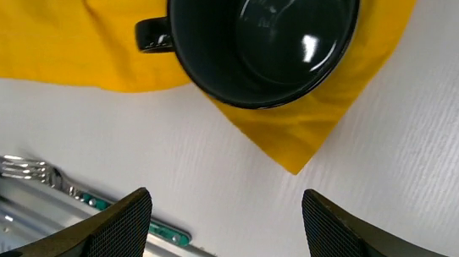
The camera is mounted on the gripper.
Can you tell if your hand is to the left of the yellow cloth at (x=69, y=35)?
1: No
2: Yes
1
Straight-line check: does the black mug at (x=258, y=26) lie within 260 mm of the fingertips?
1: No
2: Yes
2
